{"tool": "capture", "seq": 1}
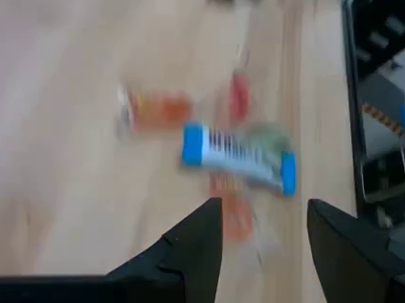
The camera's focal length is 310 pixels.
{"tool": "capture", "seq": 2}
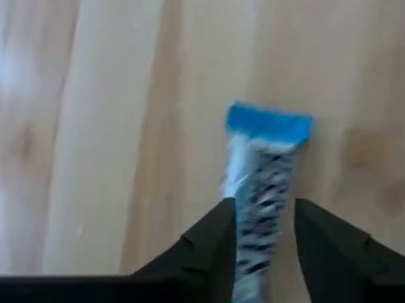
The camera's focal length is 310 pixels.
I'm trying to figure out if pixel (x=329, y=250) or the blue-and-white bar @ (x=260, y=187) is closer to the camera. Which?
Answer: Pixel (x=329, y=250)
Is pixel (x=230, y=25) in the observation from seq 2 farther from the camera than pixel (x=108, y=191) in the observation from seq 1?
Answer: Nope
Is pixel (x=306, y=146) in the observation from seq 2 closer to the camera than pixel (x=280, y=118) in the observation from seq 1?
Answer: Yep
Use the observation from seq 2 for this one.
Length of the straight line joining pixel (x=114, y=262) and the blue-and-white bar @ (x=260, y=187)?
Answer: About 8.5 centimetres
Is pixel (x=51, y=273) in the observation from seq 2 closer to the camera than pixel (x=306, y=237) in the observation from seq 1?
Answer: Yep
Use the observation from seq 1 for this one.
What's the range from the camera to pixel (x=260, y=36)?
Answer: About 31.8 centimetres
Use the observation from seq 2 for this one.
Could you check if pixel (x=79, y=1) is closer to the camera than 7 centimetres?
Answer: Nope
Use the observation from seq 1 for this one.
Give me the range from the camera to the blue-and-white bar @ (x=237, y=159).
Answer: About 22.7 centimetres
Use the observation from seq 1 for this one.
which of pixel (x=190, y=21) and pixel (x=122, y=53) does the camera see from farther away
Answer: Pixel (x=190, y=21)
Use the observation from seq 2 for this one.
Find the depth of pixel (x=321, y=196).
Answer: About 12.6 centimetres
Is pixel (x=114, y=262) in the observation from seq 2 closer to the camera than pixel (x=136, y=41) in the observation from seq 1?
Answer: Yep
